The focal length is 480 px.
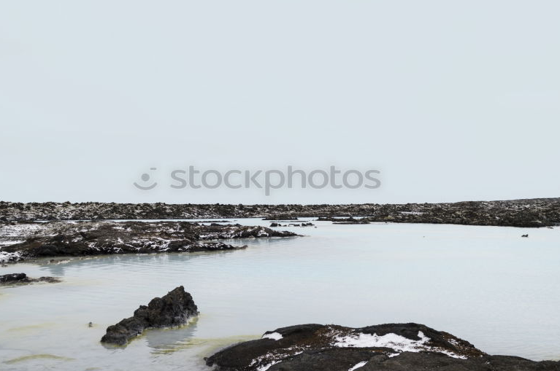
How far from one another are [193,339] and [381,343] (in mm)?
5889

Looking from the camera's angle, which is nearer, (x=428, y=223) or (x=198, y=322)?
(x=198, y=322)

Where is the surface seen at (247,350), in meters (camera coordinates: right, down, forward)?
(-0.87, 4.34, 12.56)

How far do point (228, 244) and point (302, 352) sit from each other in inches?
1250

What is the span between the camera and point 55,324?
15.8 metres

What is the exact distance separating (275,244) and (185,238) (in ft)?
27.8

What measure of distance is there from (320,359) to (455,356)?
116 inches

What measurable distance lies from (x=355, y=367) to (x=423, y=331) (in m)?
3.28

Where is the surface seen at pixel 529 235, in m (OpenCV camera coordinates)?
(26.79, 5.42, 52.80)

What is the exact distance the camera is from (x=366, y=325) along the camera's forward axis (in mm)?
17205

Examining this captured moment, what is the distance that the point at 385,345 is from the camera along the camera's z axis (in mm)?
11780

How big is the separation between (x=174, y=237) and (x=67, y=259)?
10498 millimetres

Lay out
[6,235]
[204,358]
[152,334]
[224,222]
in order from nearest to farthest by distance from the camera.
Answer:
[204,358] < [152,334] < [6,235] < [224,222]

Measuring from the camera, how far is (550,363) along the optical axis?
9.49m

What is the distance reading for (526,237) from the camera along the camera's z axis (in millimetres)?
50285

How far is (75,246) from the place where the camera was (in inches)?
1472

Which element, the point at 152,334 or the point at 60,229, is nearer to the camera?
the point at 152,334

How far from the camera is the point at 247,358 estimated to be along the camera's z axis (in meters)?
12.1

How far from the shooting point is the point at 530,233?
55920mm

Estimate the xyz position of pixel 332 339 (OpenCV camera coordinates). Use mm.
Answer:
(1375, 4066, 12724)

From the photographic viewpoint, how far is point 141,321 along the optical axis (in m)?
15.2

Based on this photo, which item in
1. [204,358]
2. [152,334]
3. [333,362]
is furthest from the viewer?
[152,334]

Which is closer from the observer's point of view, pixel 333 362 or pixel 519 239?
pixel 333 362
